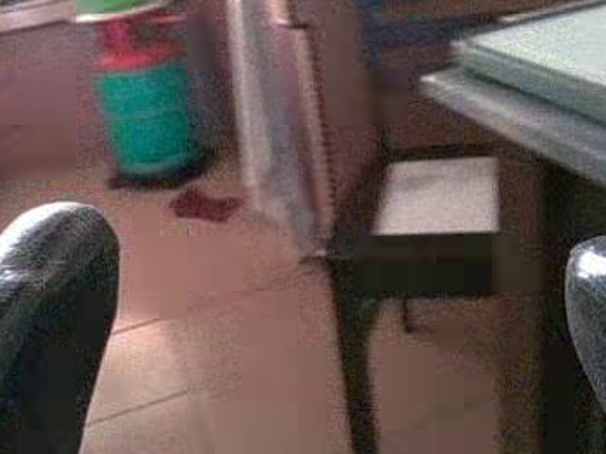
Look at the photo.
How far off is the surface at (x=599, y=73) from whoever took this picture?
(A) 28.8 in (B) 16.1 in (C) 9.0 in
B
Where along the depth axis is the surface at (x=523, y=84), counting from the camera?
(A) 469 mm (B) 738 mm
A
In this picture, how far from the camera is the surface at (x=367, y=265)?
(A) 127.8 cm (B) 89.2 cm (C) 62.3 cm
B
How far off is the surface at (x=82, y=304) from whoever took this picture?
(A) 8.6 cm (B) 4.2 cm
A
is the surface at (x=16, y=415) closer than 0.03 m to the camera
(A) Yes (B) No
B
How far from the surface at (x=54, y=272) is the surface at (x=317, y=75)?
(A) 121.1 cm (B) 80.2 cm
A
